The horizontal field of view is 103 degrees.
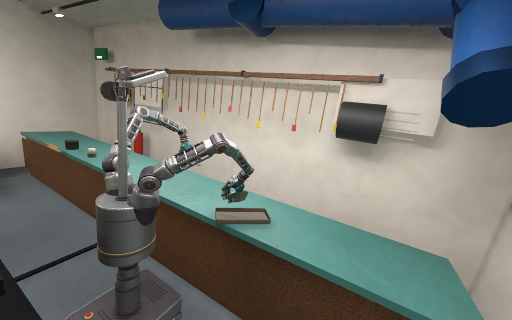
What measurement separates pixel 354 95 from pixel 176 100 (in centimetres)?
326.5

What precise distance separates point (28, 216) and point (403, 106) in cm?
509.2

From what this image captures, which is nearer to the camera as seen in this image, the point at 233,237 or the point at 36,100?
the point at 233,237

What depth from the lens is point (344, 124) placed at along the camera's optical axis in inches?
89.37

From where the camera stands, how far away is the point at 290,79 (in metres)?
2.937

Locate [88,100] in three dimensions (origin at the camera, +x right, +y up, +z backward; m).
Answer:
(-4.433, 1.575, -5.413)

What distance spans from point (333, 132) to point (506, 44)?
64.36 inches

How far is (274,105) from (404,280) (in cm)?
249.0

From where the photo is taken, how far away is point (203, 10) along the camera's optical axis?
272.2 centimetres

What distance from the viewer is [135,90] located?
14.707ft

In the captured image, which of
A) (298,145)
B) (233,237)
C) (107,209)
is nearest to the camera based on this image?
(107,209)

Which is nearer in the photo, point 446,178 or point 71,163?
point 446,178

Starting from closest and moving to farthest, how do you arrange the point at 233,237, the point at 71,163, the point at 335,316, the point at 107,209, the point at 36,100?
the point at 107,209
the point at 335,316
the point at 233,237
the point at 71,163
the point at 36,100

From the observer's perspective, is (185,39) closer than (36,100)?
Yes

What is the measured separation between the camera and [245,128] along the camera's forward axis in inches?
134.40

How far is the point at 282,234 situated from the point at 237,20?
98.96 inches

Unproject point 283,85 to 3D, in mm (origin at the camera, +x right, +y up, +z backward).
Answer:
(403, 1092, -2999)

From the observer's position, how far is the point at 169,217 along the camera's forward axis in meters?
2.195

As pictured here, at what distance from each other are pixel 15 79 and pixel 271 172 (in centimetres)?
566.6

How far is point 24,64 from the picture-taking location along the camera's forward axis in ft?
14.173

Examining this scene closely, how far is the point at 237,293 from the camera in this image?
1.864 meters

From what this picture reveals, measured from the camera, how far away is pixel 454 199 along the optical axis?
2.245 meters

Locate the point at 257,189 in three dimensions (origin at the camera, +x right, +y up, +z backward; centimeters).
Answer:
(2.5, -50.0, -346.4)
